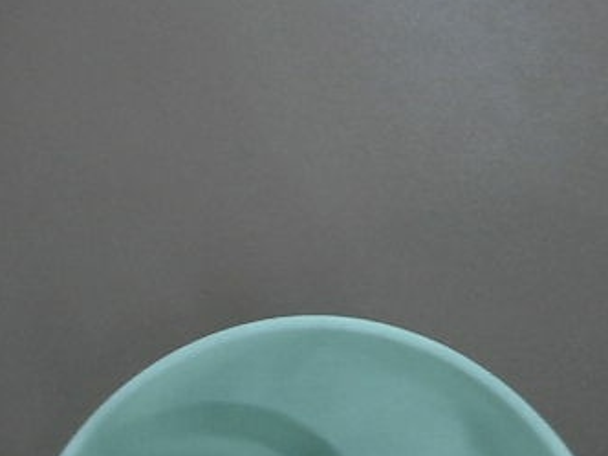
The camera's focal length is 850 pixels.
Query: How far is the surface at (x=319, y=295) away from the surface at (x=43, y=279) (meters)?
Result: 0.090 meters
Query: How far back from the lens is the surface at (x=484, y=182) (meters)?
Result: 0.260 meters
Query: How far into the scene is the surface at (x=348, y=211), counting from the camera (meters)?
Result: 0.264 meters
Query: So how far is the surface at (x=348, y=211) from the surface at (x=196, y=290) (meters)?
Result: 0.053 meters
